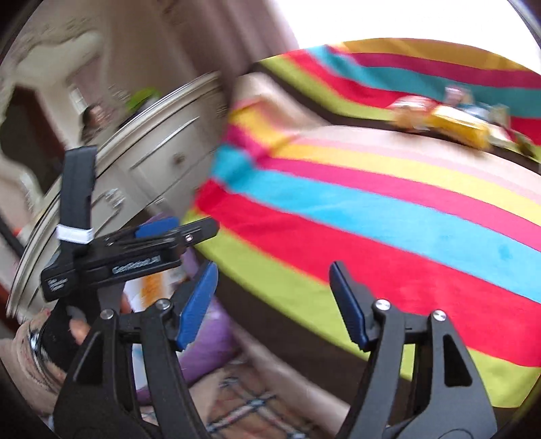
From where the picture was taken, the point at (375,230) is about 19.8 centimeters away.
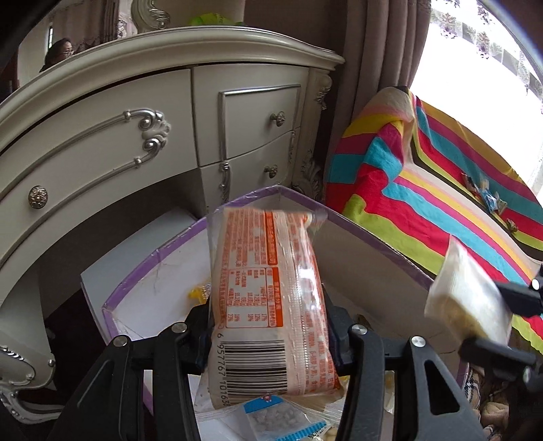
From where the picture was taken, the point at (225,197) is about 35.2 centimeters away.
